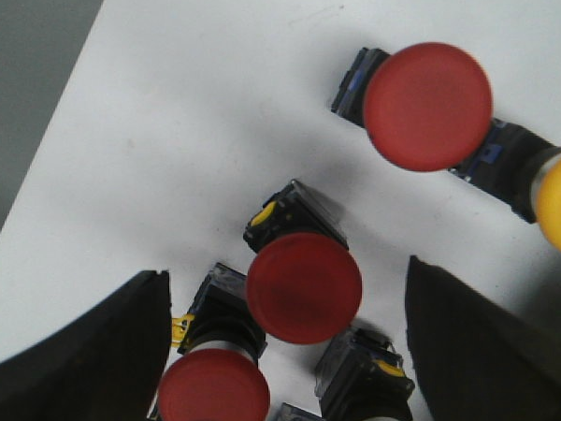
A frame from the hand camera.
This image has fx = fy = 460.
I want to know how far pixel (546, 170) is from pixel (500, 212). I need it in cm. 7.9 cm.
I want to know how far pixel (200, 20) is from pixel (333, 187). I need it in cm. 9.6 cm.
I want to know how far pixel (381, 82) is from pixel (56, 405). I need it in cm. 11.2 cm.
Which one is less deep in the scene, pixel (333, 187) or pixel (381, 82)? Pixel (381, 82).
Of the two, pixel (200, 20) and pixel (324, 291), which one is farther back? Pixel (200, 20).
